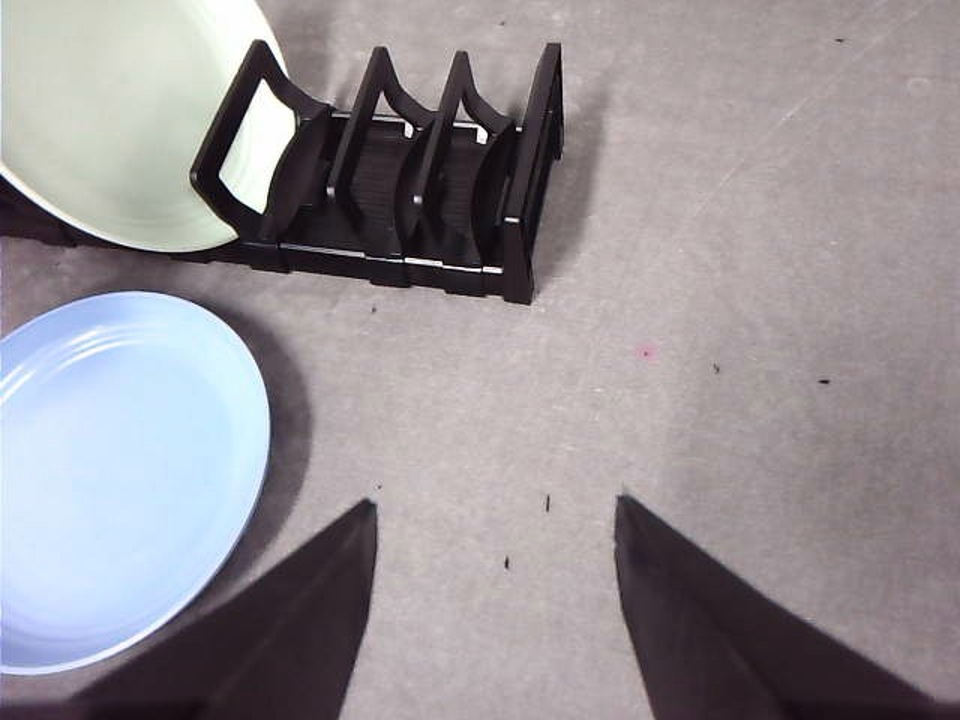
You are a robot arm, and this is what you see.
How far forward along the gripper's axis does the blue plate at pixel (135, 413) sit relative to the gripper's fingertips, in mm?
233
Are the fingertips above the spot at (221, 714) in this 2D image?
yes
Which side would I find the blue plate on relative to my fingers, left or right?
left
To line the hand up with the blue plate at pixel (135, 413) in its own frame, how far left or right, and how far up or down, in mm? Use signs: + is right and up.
-196, -91
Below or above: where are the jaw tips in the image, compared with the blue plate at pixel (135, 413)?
below
